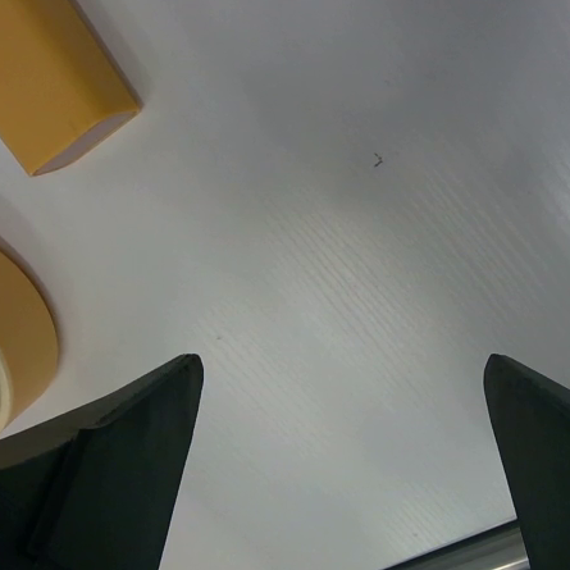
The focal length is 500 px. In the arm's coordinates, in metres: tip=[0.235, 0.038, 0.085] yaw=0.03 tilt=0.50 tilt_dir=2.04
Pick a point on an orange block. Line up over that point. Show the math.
Orange block: at (18, 46)
Spot straight below the gripper: (382, 275)
Gap right in the picture ≈ -0.128 m
Gap up in the picture ≈ 0.091 m
Picture right, in the arm's axes = (cos(yaw), sin(yaw)) = (cos(0.03), sin(0.03)) = (1.000, 0.030)
Picture up, in the arm's axes = (-sin(yaw), cos(yaw)) = (-0.030, 1.000)
Move = gap right × picture right + gap up × picture up = -0.128 × (1.000, 0.030) + 0.091 × (-0.030, 1.000) = (-0.131, 0.087) m
Goal = tip + move = (0.235, 0.038) + (-0.131, 0.087) = (0.104, 0.125) m
Distance to move = √((-0.131)² + 0.087²) = 0.157 m
Lined up before moving (within 0.02 m)? 0.157 ≥ 0.02, so no
